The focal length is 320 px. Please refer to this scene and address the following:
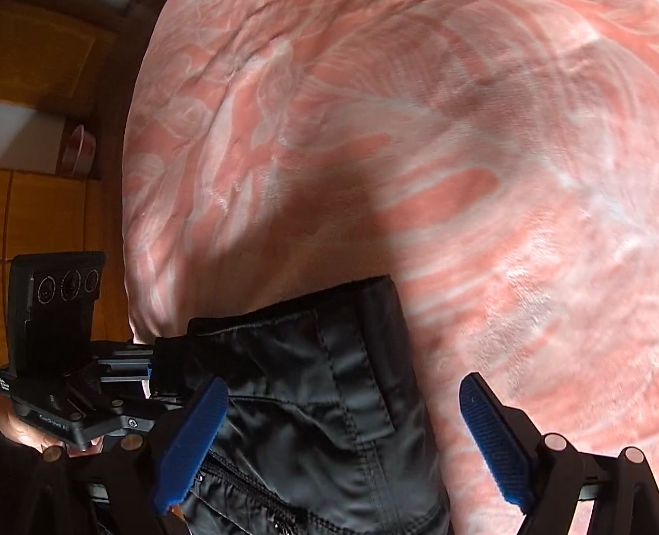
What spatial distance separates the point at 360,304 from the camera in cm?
10.7

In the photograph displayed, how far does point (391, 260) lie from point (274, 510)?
0.455 feet

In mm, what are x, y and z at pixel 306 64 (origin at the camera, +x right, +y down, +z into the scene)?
(-16, -126, 167)

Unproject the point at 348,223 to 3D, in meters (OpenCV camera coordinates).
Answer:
(0.009, -0.021, 0.153)

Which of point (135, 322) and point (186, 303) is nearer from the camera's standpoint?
point (186, 303)

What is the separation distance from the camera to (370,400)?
10.2 centimetres

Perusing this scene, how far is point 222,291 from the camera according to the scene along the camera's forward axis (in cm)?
19.3

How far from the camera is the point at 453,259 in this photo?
0.13 metres

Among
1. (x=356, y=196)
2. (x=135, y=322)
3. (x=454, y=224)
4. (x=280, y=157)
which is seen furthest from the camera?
(x=135, y=322)

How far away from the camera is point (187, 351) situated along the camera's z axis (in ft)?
0.53

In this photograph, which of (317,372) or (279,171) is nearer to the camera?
(317,372)

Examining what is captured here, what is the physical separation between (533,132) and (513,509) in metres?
0.19

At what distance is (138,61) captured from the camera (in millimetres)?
1204

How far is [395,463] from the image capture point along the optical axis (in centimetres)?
10.0

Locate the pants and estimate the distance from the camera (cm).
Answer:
(321, 419), 11.1 cm

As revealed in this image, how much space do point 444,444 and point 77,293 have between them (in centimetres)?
25.7

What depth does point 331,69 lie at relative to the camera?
159mm

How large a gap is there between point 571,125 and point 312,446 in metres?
0.18
